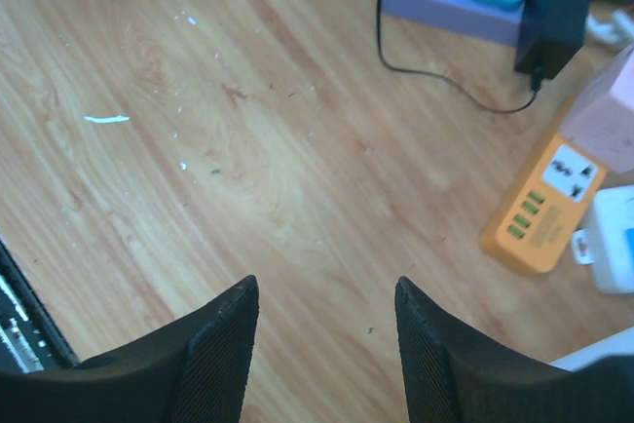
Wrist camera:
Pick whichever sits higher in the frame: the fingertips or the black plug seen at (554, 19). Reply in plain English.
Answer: In the frame, the black plug seen at (554, 19) appears higher than the fingertips.
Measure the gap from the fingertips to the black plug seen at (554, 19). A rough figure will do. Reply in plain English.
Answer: 260 millimetres from the fingertips.
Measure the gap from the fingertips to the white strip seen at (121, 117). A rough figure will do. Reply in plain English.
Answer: 266 millimetres from the fingertips.
